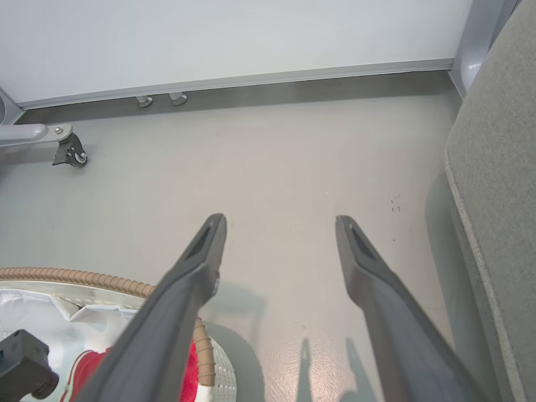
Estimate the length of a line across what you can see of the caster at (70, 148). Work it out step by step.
Physical size ≈ 6.2 cm
Endpoints: (69, 164), (72, 133)
Size in pixels = √((72 − 69)² + (164 − 133)²) = 31 px
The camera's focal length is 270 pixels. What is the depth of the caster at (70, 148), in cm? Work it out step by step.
Depth = focal length × physical size / size in pixels = 270 × 6.2 / 31 = 54.0 cm
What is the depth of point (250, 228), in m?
0.413
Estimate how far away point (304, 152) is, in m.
0.486
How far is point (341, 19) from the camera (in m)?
0.422
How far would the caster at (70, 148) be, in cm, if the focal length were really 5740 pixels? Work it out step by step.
Depth = focal length × physical size / size in pixels = 5740 × 6.2 / 31 = 1148.0 cm
